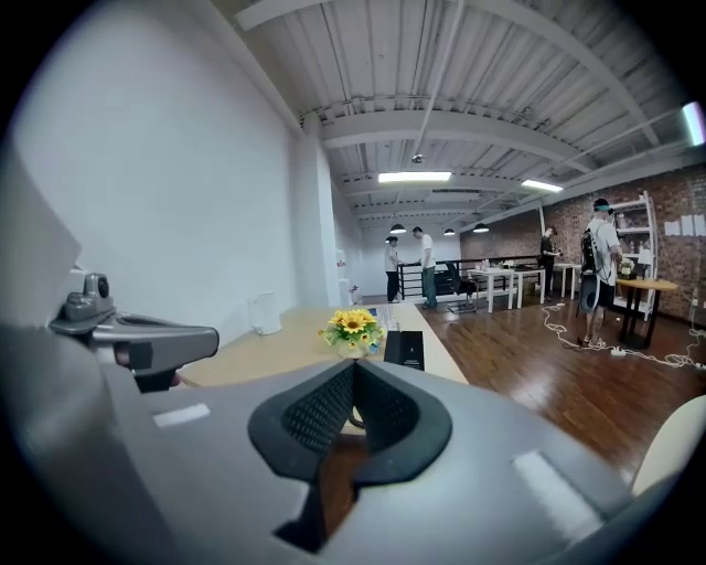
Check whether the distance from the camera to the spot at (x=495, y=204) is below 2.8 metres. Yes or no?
no
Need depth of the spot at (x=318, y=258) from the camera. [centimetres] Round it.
Somewhere near 159 centimetres.
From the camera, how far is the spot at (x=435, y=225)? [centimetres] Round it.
About 498 centimetres from the camera.
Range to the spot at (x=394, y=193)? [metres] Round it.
About 4.33 metres.
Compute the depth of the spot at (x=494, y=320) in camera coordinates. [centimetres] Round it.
It's roughly 218 centimetres from the lens.
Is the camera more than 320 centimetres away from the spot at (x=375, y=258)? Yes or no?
yes
